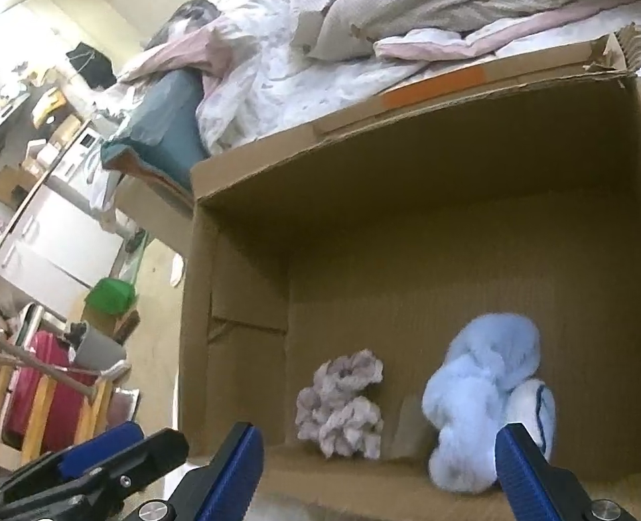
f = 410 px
> Roughly how far is the spot at pixel <452, 253> from the beige scrunchie located at <341, 413> in the actual scene?
roughly 5.0 in
> How far would I have to move to get from the open cardboard box located at <452, 211> to the light blue fluffy cloth located at <472, 397> in a straight line?
roughly 5.7 in
> Quick one: depth of the open cardboard box located at <452, 211>?
roughly 10.6 in
> Which of the beige scrunchie located at <341, 413> and the light blue fluffy cloth located at <472, 397> is the camera farther from?
the beige scrunchie
> How far does the camera sit from the spot at pixel <452, 253>?
roughly 10.3 in
> Give me the depth of the spot at pixel <164, 462>.
roughly 6.3 in
